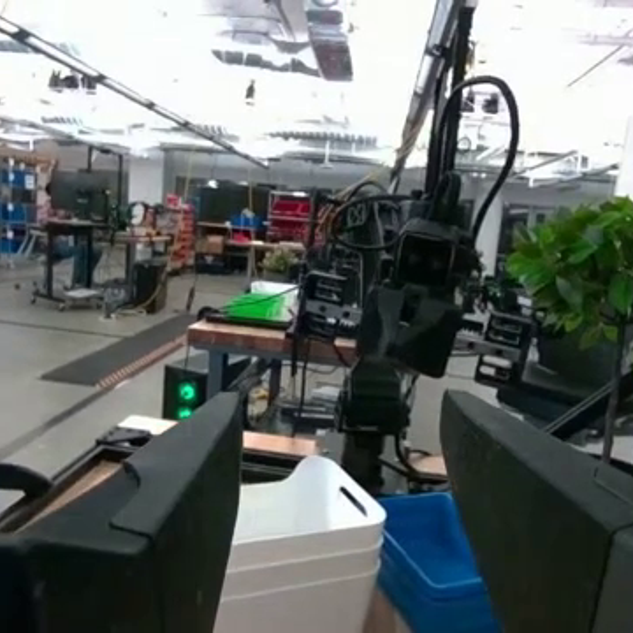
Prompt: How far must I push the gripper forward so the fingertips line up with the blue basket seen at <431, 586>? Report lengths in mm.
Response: Close to 280 mm.

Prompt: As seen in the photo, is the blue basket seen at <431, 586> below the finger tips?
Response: Yes.

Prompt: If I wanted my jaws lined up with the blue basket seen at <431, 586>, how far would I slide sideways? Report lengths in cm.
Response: Just about 10 cm right.

